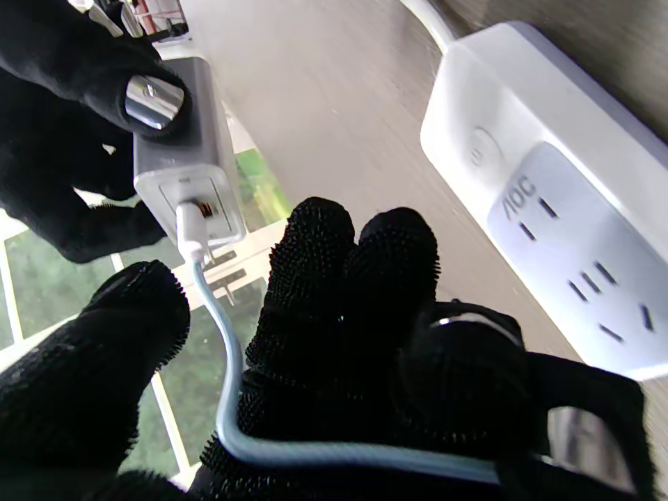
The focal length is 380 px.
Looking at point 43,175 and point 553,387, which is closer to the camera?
point 553,387

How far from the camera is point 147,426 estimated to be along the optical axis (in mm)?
502

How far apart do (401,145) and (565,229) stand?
0.134m

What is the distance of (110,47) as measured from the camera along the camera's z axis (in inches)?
4.41

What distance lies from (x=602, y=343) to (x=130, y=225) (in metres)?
0.182

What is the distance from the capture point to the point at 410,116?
0.202 m

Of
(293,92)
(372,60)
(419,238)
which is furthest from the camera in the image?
(293,92)

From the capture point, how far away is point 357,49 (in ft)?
0.743

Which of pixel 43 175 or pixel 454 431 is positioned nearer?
pixel 454 431

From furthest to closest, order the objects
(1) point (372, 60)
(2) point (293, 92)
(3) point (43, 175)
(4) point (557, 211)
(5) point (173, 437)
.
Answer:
1. (5) point (173, 437)
2. (2) point (293, 92)
3. (1) point (372, 60)
4. (3) point (43, 175)
5. (4) point (557, 211)

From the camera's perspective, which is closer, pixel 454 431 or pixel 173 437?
pixel 454 431

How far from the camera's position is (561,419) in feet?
0.185

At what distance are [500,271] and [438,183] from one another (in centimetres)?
5.5

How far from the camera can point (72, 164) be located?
16.8cm

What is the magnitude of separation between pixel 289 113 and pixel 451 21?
27.6cm

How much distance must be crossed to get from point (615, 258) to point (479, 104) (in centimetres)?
5.8

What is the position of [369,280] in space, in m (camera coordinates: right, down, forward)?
(0.007, 0.006, 0.078)

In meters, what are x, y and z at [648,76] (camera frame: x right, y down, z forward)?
(0.080, -0.044, 0.097)

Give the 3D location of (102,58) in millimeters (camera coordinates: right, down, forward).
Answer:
(-66, -55, 110)

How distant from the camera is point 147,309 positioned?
7.3 centimetres

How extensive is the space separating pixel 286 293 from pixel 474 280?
150mm

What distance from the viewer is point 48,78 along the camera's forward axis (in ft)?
0.361

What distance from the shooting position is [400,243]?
7.9 centimetres
